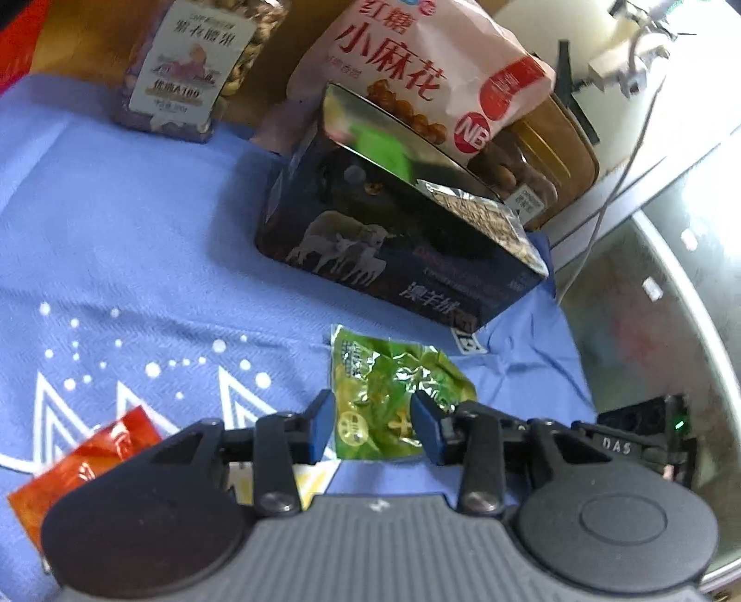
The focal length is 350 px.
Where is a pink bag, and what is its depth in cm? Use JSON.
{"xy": [436, 63], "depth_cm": 22.7}
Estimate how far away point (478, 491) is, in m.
0.06
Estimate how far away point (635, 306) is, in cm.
48.2
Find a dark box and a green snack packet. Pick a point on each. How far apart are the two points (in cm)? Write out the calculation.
Dark box: pixel (356, 212), depth ≈ 18.1 cm
Green snack packet: pixel (376, 375), depth ≈ 18.2 cm
Gap in the image plane ≈ 8.8 cm
Depth gap = 18.2 − 18.1 = 0.1 cm
Total distance = √(gap in the image plane² + depth gap²) = √(8.8² + 0.1²) = 8.8 cm
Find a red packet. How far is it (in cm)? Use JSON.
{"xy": [129, 435], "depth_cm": 9.5}
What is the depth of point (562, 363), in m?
0.41
